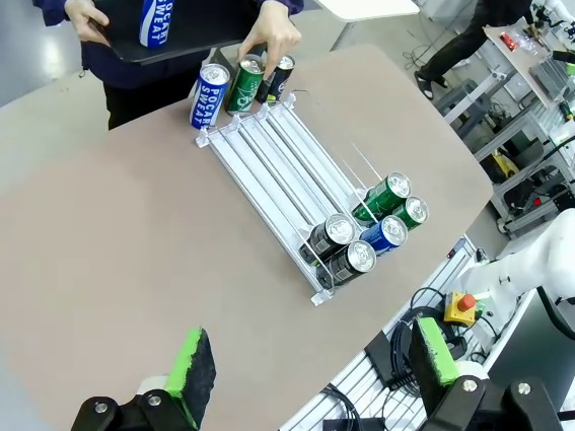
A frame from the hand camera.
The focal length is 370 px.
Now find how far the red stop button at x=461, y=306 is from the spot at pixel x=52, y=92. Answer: It's about 198.1 cm.
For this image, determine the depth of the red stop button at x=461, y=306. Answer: I'd estimate 83.4 cm.
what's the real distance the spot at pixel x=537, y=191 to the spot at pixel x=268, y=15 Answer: It comes to 233.1 cm.
